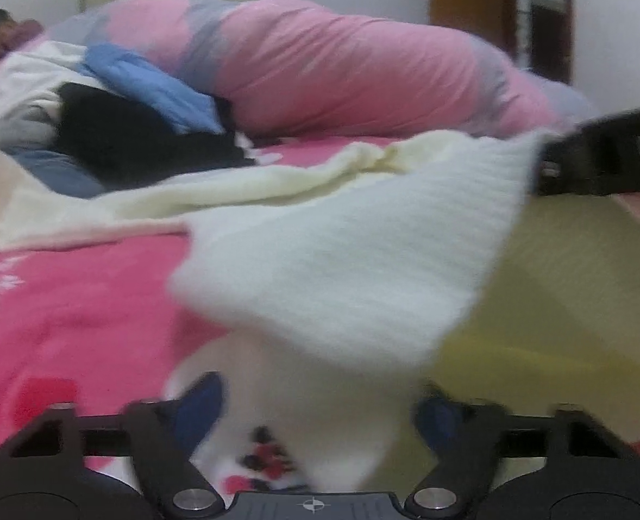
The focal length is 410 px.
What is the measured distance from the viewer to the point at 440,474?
0.07 m

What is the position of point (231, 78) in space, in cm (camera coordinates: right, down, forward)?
(-15.7, -32.9, 67.1)

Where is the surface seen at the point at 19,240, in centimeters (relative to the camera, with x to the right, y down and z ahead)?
(-32.6, -2.7, 35.3)

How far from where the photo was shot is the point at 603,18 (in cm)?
134.7

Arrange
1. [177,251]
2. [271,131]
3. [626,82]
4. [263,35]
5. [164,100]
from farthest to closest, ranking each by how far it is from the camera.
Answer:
[626,82], [271,131], [263,35], [164,100], [177,251]

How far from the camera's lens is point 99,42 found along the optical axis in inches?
22.72

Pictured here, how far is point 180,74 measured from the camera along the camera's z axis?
64.1 cm

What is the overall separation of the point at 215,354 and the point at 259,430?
2.06 inches

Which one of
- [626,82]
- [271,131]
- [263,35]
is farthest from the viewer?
[626,82]

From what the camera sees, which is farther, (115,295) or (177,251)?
(177,251)

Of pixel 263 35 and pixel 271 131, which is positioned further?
pixel 271 131

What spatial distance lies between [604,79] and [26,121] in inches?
85.51

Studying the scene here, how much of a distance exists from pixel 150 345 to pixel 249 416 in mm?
85

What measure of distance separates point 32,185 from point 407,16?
250.6 cm

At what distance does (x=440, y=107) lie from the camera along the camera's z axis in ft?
2.58

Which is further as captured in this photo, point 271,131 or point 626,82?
point 626,82

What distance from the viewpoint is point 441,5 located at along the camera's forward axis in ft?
6.44

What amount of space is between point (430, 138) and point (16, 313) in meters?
0.54

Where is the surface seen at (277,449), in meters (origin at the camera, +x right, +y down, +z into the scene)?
(-0.018, 0.079, 0.157)

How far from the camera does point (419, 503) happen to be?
58mm

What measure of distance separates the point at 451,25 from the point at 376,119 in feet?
5.95

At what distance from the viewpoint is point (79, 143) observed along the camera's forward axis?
467 millimetres

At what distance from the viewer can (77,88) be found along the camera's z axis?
47.0 cm
